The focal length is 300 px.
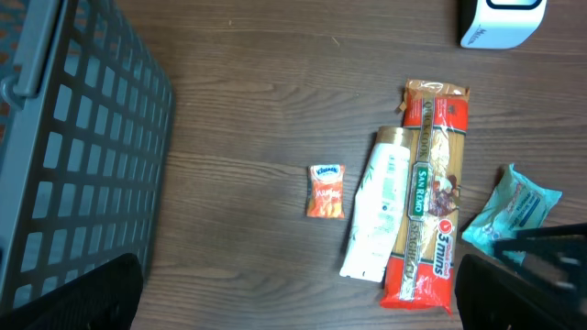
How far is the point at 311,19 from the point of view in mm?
475

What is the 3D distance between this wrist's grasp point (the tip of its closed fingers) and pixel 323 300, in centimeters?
36.0

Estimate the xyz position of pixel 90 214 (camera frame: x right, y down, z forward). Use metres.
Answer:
(-0.185, 0.043, 0.267)

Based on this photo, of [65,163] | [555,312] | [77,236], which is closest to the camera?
[555,312]

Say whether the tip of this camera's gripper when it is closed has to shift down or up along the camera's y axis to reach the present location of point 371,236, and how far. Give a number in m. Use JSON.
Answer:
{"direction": "down", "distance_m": 0.060}

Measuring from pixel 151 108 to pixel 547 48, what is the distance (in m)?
0.581

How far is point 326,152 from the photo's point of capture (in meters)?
0.445

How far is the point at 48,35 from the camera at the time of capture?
0.187 metres

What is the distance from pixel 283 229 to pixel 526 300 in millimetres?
379

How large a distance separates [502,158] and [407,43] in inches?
8.75

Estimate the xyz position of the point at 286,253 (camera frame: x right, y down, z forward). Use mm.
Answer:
(-12, 126, 428)

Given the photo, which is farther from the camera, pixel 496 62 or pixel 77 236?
pixel 496 62

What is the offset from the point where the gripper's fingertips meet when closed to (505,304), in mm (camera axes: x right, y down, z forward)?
(50, -1, -27)

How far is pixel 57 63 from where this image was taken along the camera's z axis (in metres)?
0.198

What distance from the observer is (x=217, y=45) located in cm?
47.6

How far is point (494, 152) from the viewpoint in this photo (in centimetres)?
43.3

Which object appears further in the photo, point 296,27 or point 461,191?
point 296,27

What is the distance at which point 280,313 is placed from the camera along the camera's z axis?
0.418 m

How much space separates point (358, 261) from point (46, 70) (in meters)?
0.364

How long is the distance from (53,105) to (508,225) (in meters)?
0.505

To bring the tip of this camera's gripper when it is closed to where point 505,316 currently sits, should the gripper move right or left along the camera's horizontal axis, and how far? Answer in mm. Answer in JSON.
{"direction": "right", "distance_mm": 50}

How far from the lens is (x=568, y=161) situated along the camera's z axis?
16.80 inches

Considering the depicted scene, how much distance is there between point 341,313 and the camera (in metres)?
0.414

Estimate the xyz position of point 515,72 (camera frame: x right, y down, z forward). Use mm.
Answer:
(336, -142, 448)

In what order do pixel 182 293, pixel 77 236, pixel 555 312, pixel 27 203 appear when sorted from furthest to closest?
pixel 182 293 > pixel 77 236 > pixel 27 203 > pixel 555 312

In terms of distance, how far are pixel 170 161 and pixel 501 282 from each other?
0.453 meters

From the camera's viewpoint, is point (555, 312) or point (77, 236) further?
point (77, 236)
